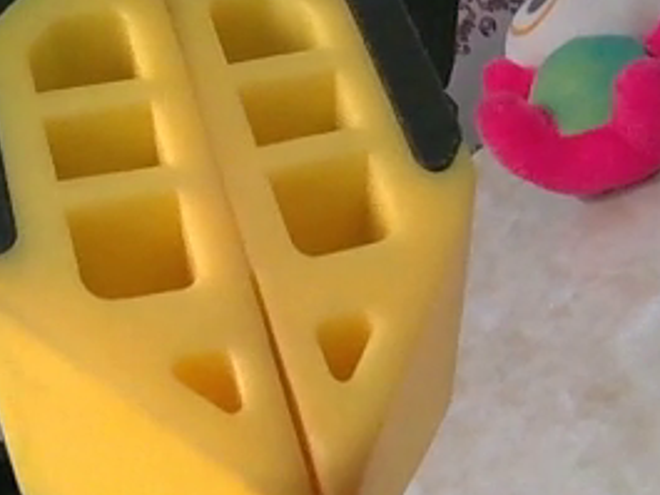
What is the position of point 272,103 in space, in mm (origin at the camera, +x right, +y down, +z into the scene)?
(-6, -15, 100)

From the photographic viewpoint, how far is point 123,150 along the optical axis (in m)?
0.097

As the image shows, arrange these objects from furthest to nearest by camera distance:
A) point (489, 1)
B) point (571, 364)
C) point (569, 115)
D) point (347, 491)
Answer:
point (489, 1), point (569, 115), point (571, 364), point (347, 491)

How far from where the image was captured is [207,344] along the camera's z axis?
3.31 inches

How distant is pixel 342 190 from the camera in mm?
97

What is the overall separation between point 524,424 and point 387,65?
389 mm

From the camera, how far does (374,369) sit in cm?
8.5

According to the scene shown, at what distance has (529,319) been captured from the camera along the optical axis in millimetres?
523

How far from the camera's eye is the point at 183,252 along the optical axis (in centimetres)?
9.4

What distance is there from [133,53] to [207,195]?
0.020 metres

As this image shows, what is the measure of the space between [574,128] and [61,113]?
18.67 inches

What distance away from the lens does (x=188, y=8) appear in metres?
0.103

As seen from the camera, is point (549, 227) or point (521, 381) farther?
point (549, 227)

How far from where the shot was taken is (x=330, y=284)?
8.8 centimetres

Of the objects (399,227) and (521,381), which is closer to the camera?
(399,227)

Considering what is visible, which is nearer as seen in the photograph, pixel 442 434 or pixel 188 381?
pixel 188 381

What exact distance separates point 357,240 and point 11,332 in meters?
0.036

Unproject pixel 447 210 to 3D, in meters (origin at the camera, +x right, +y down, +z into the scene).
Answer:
(0.011, -0.004, 0.095)

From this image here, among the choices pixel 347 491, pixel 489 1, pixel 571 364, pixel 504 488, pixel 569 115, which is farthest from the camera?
pixel 489 1

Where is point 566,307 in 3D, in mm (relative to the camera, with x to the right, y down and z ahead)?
(122, 31, 512)

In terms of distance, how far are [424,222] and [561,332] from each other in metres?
0.423

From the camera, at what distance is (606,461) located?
423 mm
